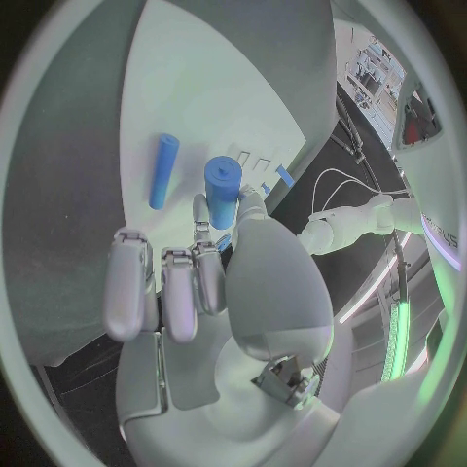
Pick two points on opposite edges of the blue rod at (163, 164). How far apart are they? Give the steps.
True span: about 5.0 cm
Opposite edges: (153, 209), (171, 135)
Span in pixels = sqrt((171 - 153)^2 + (209 - 135)^2) = 76 px
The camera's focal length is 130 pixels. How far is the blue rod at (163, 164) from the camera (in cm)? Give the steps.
Depth = focal length * true span / span in pixels = 130 * 5.0 / 76 = 8.6 cm
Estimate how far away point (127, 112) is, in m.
0.050
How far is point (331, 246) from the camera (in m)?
0.340
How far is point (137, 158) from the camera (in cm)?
7.4
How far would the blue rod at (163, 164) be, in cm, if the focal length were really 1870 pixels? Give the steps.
Depth = focal length * true span / span in pixels = 1870 * 5.0 / 76 = 123.0 cm
